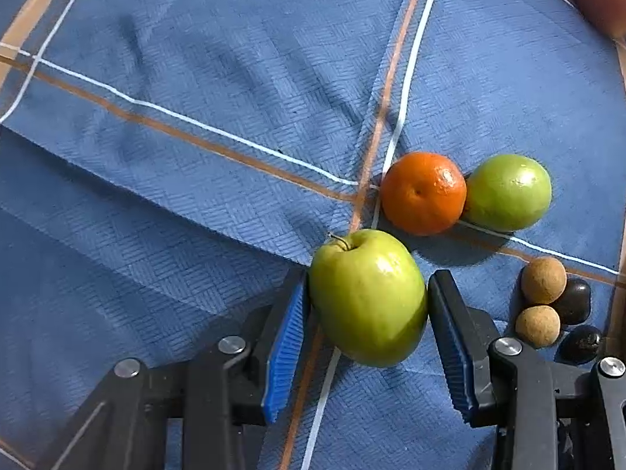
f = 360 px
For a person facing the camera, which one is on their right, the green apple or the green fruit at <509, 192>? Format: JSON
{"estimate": "the green apple"}
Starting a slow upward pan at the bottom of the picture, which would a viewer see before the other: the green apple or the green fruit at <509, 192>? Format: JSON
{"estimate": "the green apple"}
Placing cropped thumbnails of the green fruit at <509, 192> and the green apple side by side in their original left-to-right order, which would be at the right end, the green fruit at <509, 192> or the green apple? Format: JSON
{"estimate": "the green fruit"}
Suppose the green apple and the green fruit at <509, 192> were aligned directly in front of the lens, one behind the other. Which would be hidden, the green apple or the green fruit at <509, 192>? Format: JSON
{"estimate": "the green fruit"}
